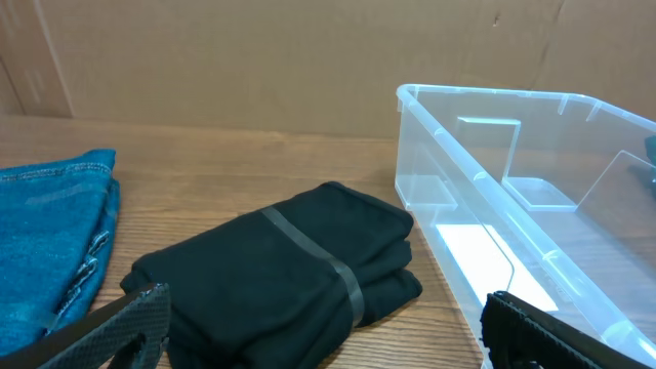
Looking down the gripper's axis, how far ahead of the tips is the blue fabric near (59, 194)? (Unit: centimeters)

around 21.7 cm

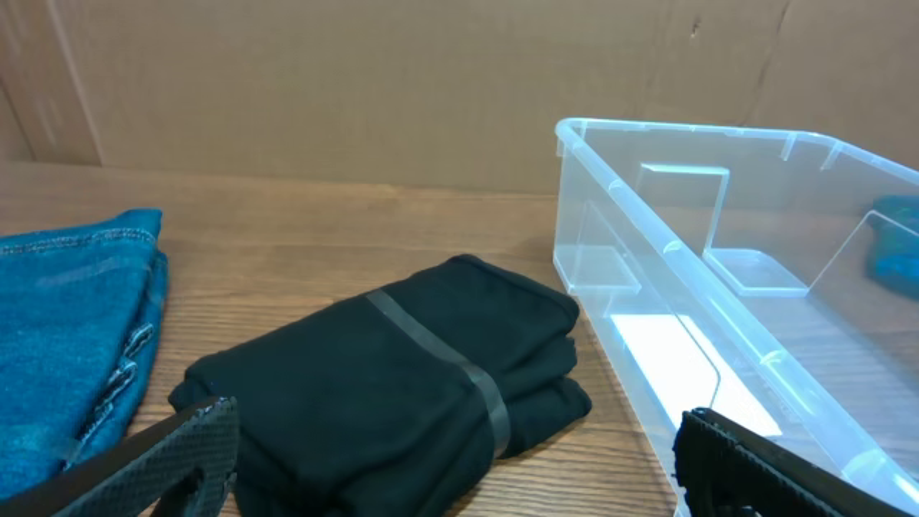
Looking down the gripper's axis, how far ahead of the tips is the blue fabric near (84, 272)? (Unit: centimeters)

around 21.7 cm

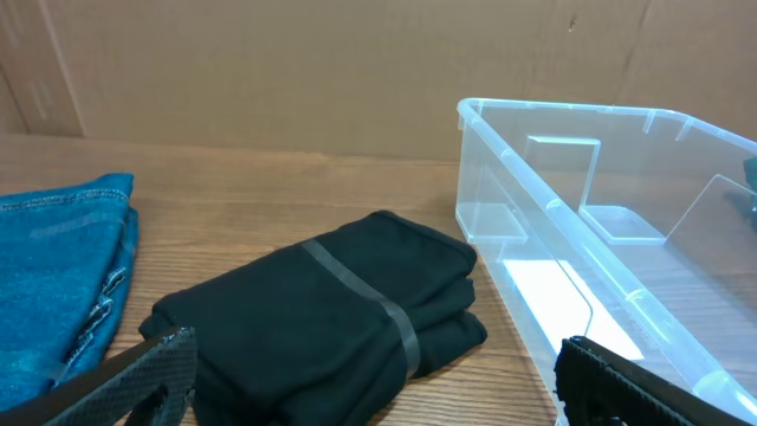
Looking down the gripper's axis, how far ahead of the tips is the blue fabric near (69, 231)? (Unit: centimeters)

around 21.0 cm

